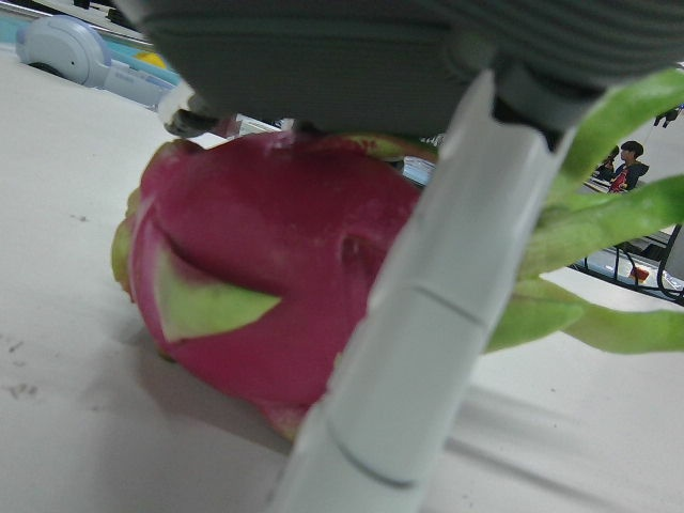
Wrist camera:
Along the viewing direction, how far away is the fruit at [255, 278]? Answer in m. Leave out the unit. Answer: 0.132
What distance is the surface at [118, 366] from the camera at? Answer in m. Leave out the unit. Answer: 0.184
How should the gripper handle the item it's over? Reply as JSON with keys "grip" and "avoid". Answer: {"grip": "gently around the rounded middle", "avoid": "squeezing hard or pulling on the leafy scales"}
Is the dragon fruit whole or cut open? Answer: Whole, lying on its side
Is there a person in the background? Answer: Yes, at the right.
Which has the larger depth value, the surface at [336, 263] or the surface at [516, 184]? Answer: surface at [336, 263]
